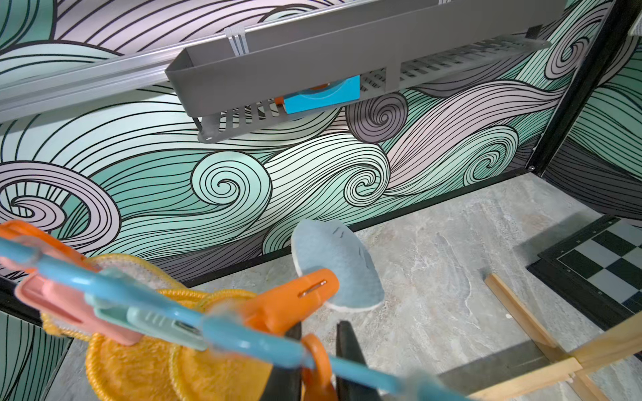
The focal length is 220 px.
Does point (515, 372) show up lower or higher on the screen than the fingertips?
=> lower
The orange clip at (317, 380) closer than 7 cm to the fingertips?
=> yes
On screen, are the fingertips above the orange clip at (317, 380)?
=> yes
